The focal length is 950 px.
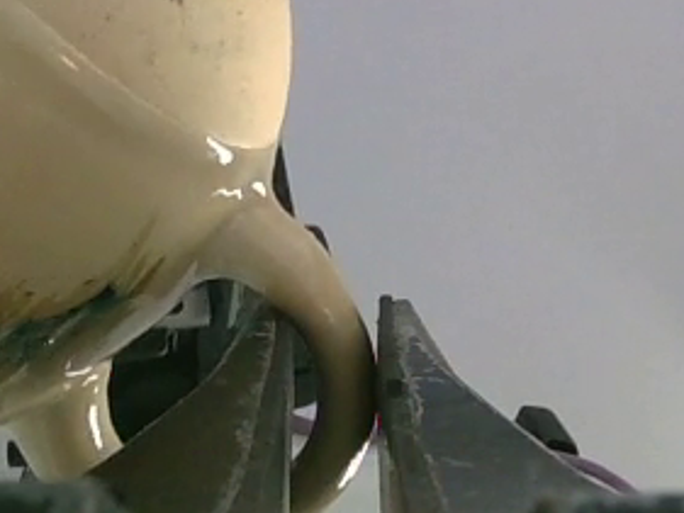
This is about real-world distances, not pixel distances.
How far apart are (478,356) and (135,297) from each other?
0.737 metres

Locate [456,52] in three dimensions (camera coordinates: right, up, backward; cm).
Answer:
(8.4, 15.0, -69.0)

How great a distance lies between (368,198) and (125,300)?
62.1cm

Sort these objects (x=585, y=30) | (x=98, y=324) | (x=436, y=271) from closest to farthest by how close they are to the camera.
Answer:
(x=98, y=324) → (x=585, y=30) → (x=436, y=271)

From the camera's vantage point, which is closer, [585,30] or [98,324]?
[98,324]

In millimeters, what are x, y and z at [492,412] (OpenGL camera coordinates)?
(15, -16, -98)

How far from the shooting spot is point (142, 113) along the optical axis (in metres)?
0.104

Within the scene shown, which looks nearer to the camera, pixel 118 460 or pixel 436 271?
pixel 118 460

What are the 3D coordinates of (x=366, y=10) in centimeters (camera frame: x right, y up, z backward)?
(1.7, 17.3, -65.9)

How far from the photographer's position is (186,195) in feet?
0.366

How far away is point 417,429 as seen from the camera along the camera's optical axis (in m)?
0.093

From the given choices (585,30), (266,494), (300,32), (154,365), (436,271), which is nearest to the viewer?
(266,494)

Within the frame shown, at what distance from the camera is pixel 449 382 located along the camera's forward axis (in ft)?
0.348

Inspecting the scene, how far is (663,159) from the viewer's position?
78.4cm

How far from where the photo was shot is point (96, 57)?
0.100m

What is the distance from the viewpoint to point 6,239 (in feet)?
0.337

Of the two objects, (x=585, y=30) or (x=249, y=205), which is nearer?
(x=249, y=205)

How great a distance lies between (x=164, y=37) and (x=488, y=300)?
2.352ft

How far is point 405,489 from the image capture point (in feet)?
0.263

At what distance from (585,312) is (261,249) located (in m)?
0.754

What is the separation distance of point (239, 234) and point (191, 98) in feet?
0.068

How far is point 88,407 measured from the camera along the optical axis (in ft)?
0.433

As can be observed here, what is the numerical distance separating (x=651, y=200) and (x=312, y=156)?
30.1 cm
